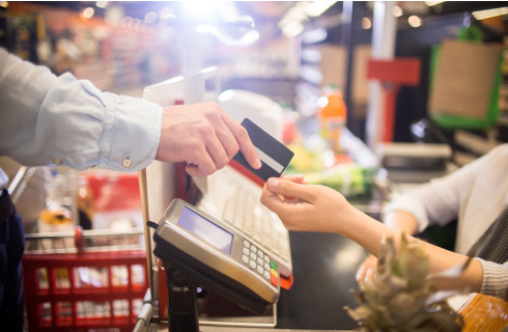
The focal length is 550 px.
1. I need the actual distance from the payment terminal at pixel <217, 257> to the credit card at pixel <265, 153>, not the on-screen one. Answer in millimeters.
Somewhere around 170 mm.
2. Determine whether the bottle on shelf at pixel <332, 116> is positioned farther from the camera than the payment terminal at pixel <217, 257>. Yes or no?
yes
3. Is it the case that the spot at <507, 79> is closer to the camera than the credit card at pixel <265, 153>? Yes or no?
no
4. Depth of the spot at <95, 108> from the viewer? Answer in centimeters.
That's 67 cm.
